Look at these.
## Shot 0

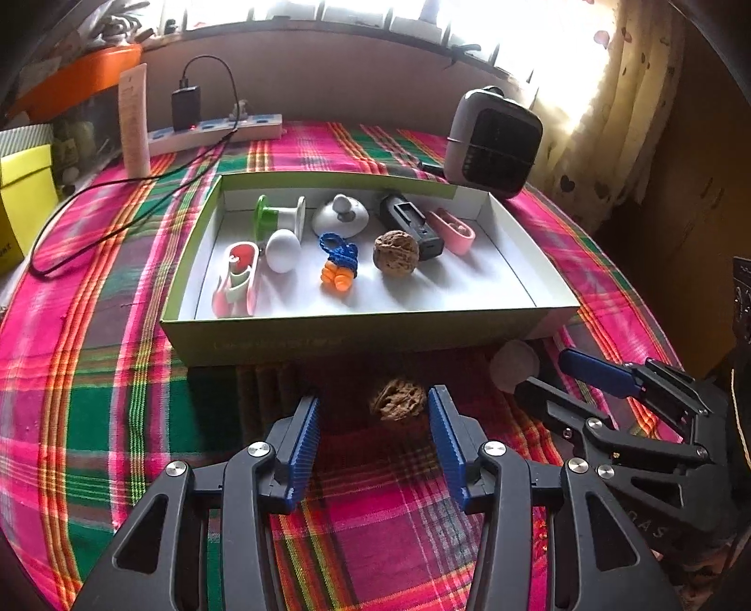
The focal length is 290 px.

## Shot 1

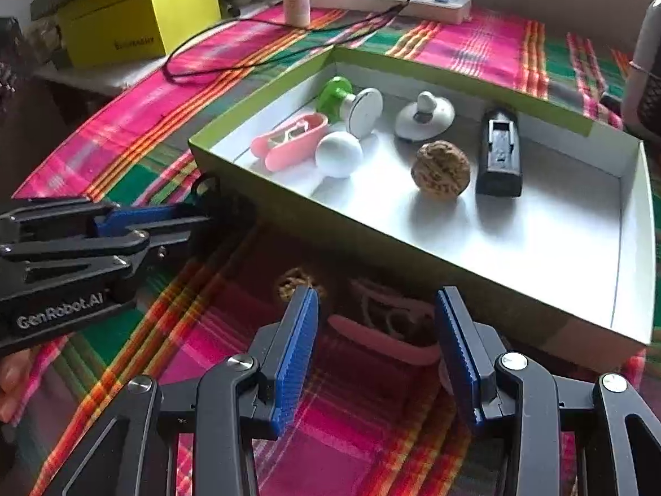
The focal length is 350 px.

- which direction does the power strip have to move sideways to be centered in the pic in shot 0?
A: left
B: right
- B: right
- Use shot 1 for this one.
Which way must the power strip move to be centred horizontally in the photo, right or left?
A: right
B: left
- B: left
